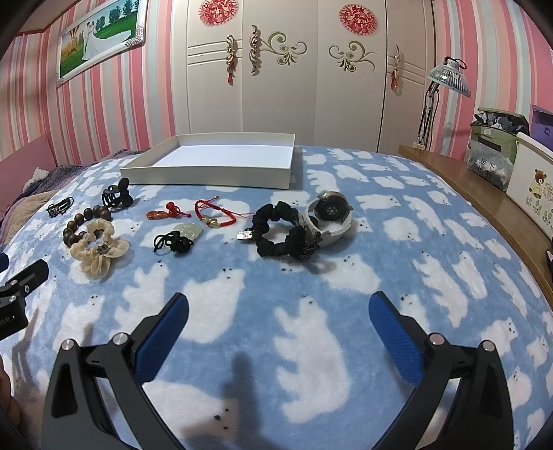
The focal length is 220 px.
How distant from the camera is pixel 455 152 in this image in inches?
36.90

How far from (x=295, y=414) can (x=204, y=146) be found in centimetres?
58.5

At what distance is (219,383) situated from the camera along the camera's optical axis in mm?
114

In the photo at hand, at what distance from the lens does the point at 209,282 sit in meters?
0.188

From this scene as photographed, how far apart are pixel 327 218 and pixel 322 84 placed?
3.548 feet

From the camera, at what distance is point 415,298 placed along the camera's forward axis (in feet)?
0.559

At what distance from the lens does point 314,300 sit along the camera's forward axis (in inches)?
6.91

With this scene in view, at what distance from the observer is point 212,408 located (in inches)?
3.87

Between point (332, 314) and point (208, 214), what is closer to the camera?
point (332, 314)

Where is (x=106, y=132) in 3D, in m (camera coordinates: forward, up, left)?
(1.576, 0.951, 1.734)

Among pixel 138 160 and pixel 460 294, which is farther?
pixel 138 160

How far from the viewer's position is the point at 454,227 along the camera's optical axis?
0.876 feet

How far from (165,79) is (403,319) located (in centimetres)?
210.2

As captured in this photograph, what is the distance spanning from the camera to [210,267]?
0.203m

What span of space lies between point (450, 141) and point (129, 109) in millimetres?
2581

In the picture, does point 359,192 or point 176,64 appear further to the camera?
point 176,64

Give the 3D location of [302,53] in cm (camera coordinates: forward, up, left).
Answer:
(90.5, 93.1, -13.9)

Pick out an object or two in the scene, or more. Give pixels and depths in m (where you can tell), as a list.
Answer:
- desk lamp [449, 76]
- wardrobe [295, 85]: 1.015 m
- wooden ledge [490, 205]
- cream scrunchie [98, 250]: 0.187 m
- black scrunchie [277, 232]: 0.251 m
- white watch [329, 218]: 0.272 m
